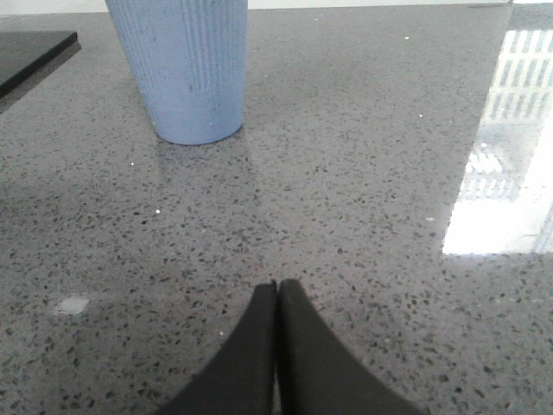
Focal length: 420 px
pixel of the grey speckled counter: column 363, row 173
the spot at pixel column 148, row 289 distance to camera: 17 centimetres.
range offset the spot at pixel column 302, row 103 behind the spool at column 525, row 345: No spool in this image.
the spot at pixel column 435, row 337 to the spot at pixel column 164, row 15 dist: 18 centimetres.
